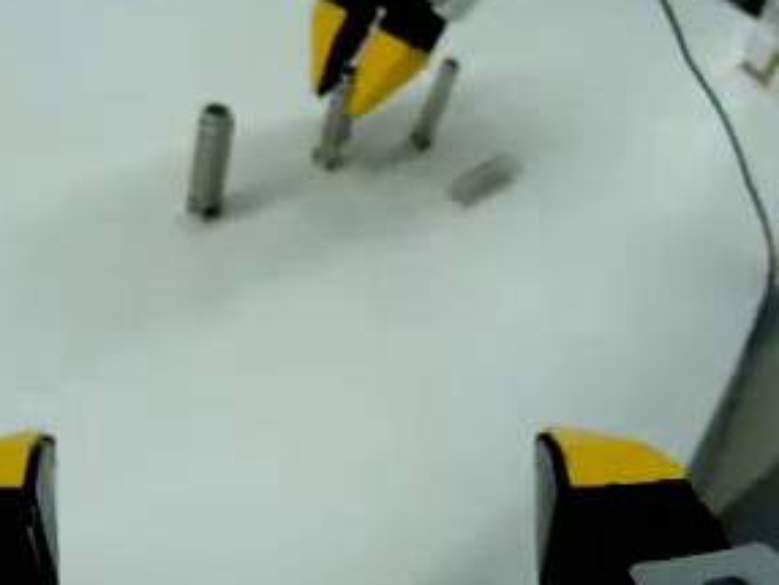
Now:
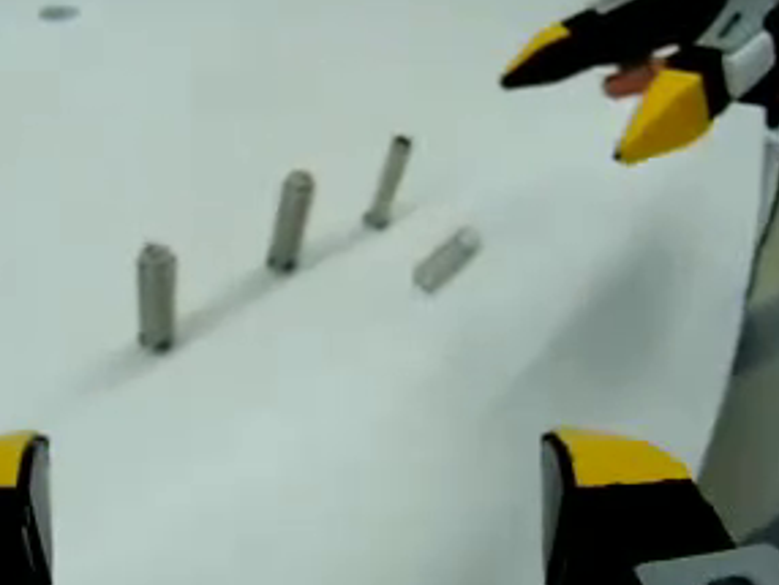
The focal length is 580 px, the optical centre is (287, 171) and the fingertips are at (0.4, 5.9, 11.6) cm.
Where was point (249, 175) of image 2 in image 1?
[300, 89]
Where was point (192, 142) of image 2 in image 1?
[251, 56]
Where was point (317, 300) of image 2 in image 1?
[358, 202]
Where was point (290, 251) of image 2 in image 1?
[335, 149]
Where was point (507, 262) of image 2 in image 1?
[542, 189]
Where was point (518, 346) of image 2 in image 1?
[547, 277]
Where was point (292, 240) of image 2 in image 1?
[339, 139]
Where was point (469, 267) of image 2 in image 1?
[505, 188]
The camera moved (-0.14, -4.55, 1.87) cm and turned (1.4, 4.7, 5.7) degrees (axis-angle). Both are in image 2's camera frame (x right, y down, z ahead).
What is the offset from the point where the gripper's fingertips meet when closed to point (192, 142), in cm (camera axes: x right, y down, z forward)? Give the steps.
In image 1: (251, 56)
Lens distortion: small
Without the rotation = (251, 56) rotated by (-1.4, -4.7, -5.7) degrees = (193, 76)
Parallax in y = 76 - 142 = -66 px
Pixels from centre = 76 - 171 = -95 px
Depth = (focal length * move down - pixels from centre * move ahead) / parallax = (580 * (-4.55) - (-95) * 1.87) / (-66) = (-2639 - (-177.65)) / (-66) = -2461.35 / (-66) = 37.3 cm
Right of the camera = (x - centre x) * depth / focal length = (192 - 287) * 37.3 / 580 = -6.1 cm
Down from the camera = (y - centre y) * depth / focal length = (142 - 171) * 37.3 / 580 = -1.9 cm
Offset = (right, down, depth) - fingertips = (-6.1, -1.9, 37.3) - (0.4, 5.9, 11.6) = (-6.5, -7.8, 25.7) cm
Between the fingers? no
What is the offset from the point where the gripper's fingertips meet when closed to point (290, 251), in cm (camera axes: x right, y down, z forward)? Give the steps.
In image 1: (335, 149)
Lens distortion: small
Without the rotation = (335, 149) rotated by (-1.4, -4.7, -5.7) degrees = (286, 161)
Parallax in y = 161 - 251 = -90 px
Pixels from centre = 161 - 171 = -10 px
Depth = (focal length * move down - pixels from centre * move ahead) / parallax = (580 * (-4.55) - (-10) * 1.87) / (-90) = (-2639 - (-18.7)) / (-90) = -2620.3 / (-90) = 29.1 cm
Right of the camera = (x - centre x) * depth / focal length = (290 - 287) * 29.1 / 580 = 0.2 cm
Down from the camera = (y - centre y) * depth / focal length = (251 - 171) * 29.1 / 580 = 4.0 cm
Offset = (right, down, depth) - fingertips = (0.2, 4.0, 29.1) - (0.4, 5.9, 11.6) = (-0.2, -1.9, 17.5) cm
Between the fingers? no
